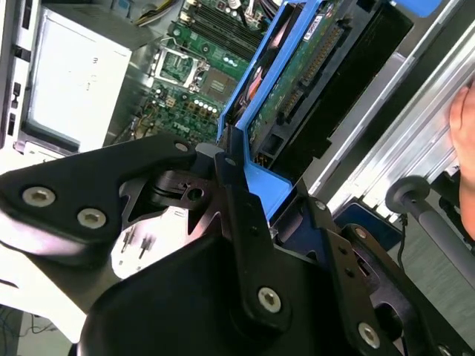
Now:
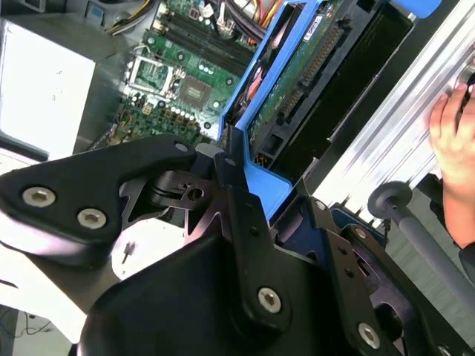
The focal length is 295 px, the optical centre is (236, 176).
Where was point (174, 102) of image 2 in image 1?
[198, 95]
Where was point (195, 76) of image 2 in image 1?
[219, 69]
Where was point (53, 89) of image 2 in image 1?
[87, 78]
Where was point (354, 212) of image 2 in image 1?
[371, 207]
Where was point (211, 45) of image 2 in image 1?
[236, 37]
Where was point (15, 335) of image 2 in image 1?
[19, 334]
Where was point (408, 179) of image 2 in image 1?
[426, 173]
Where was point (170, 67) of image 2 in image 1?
[195, 60]
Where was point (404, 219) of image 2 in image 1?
[424, 213]
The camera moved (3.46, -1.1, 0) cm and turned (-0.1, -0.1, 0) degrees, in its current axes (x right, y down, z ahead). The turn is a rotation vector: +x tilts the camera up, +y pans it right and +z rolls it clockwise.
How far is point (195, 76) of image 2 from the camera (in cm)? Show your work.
Same point in image 1: (219, 69)
Lens distortion: small
Corrected for the turn = (219, 69) rotated by (0.1, 0.1, 0) degrees = (220, 68)
Shift in x = 220 − 195 = 25 px
Pixels from centre = 220 − 236 = -16 px
Depth = (focal length × move right − pixels from centre × move ahead) / shift = (295 × 3.46 − (-16) × 0) / 25 = (1020.7 − 0) / 25 = 1020.7 / 25 = 40.8 cm
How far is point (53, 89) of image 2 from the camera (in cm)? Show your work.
Same point in image 1: (87, 78)
Lens distortion: small
Corrected for the turn = (87, 78) rotated by (0.1, 0.1, 0) degrees = (88, 78)
Shift in x = 88 − 53 = 35 px
Pixels from centre = 88 − 236 = -148 px
Depth = (focal length × move right − pixels from centre × move ahead) / shift = (295 × 3.46 − (-148) × 0) / 35 = (1020.7 − 0) / 35 = 1020.7 / 35 = 29.2 cm
